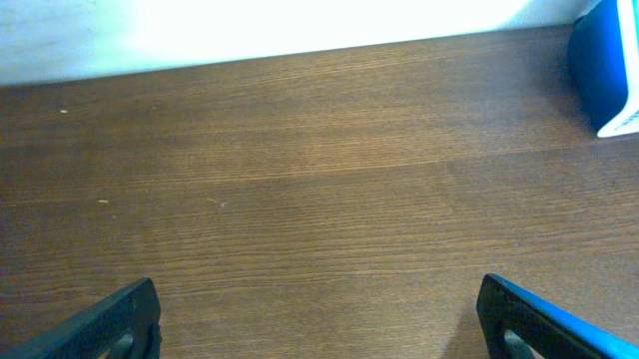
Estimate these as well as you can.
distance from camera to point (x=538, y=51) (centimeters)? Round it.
About 36 cm.

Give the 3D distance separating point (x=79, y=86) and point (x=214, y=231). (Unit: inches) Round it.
About 10 in.

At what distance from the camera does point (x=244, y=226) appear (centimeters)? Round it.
About 32 cm.

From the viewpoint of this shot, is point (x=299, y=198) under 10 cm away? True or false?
False.

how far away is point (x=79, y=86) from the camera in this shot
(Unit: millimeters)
About 380 mm.

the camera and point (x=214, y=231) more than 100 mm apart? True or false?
True.

